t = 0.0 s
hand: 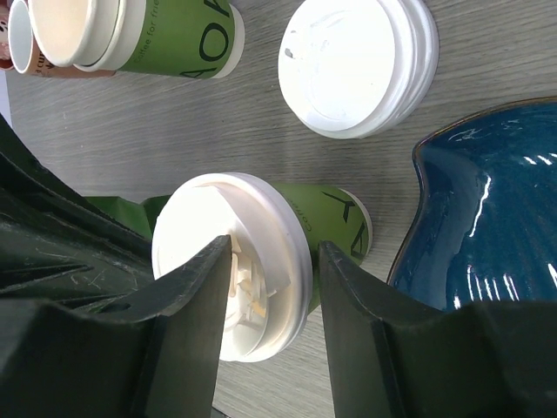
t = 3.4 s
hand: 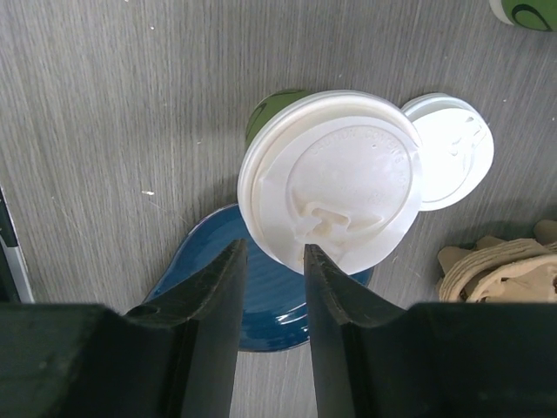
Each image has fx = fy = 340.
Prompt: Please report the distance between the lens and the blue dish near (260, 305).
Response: 12.1 in.

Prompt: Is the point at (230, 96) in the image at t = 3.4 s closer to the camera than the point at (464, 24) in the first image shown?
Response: Nope.

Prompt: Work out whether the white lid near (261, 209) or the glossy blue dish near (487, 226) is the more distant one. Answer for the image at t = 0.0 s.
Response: The glossy blue dish.

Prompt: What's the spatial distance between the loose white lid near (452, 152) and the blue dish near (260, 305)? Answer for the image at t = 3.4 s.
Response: 8.0 in.

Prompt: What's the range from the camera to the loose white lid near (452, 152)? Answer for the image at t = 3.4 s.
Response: 10.0 in.

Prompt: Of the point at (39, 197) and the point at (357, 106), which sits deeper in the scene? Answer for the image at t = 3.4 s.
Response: The point at (39, 197).

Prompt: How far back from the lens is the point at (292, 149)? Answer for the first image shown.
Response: 10.2 in.

